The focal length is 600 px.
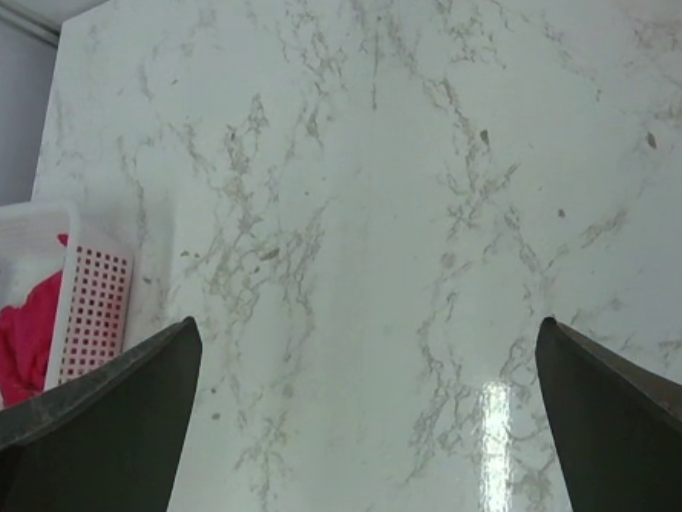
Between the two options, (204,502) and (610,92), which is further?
(204,502)

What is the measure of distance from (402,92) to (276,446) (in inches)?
13.53

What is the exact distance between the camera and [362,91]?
1.889 ft

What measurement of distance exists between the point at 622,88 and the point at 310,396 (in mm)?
361

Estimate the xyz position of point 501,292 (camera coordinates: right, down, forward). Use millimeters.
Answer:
(124, 28, 457)

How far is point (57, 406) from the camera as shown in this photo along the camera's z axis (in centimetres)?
9.4

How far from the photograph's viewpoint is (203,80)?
719 millimetres

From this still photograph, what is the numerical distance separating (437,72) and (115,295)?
42.8 cm

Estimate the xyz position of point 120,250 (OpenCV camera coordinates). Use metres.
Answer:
(-0.249, -0.006, 0.692)

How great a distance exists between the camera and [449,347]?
47.2 centimetres

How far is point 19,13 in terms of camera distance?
3.039 ft

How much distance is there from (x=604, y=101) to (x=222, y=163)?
40.2 cm

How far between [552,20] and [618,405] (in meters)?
0.454

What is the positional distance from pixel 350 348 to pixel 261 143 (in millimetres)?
249

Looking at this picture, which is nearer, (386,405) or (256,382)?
(386,405)

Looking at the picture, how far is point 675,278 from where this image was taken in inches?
15.28

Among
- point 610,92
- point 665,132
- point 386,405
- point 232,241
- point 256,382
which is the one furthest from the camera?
point 232,241

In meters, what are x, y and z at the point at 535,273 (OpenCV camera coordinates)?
(0.147, 0.013, 0.444)

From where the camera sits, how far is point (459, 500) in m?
0.444

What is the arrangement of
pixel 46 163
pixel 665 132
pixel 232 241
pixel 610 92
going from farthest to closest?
1. pixel 46 163
2. pixel 232 241
3. pixel 610 92
4. pixel 665 132

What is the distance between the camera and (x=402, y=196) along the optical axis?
526mm

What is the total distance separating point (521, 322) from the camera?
0.443 m
